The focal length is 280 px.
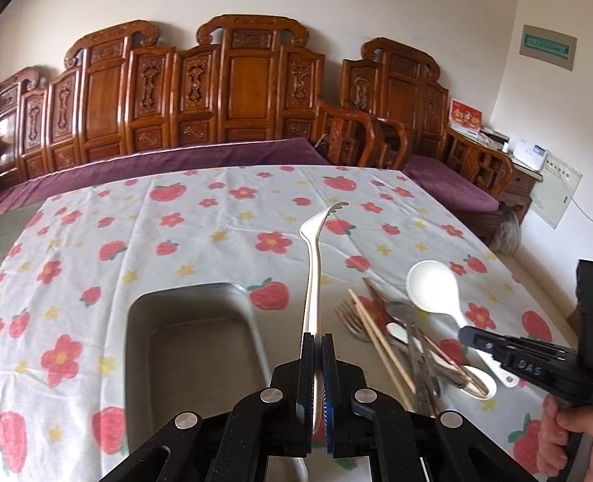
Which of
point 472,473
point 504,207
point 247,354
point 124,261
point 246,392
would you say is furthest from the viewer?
point 504,207

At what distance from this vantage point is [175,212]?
1.502 ft

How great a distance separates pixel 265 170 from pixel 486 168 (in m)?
1.164

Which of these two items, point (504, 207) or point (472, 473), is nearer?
point (472, 473)

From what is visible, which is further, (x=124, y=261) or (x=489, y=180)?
(x=489, y=180)

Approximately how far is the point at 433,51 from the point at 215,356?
5.936 ft

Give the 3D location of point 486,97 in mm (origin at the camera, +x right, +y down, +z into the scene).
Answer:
(1302, -1084, 1412)

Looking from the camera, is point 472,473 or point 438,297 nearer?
point 472,473

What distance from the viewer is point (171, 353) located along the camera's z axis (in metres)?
0.242

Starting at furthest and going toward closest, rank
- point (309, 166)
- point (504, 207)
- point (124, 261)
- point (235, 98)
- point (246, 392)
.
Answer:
point (504, 207), point (235, 98), point (309, 166), point (124, 261), point (246, 392)

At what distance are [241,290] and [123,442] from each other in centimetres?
19.1

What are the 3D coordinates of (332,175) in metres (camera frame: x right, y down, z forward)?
(0.087, -0.162, 0.655)

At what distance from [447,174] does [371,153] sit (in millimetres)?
625

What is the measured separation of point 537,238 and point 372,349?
1.790 m

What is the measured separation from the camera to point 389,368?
252 mm

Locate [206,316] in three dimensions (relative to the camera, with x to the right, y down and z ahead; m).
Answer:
(-0.097, 0.078, 0.274)

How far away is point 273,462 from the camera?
17.0 cm

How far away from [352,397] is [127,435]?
0.170m

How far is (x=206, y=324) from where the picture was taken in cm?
27.4

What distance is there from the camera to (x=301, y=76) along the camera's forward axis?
113.7cm

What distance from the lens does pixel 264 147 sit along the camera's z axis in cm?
109.9

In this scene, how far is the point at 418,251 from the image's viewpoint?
43.6 cm

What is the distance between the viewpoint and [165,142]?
43.16 inches
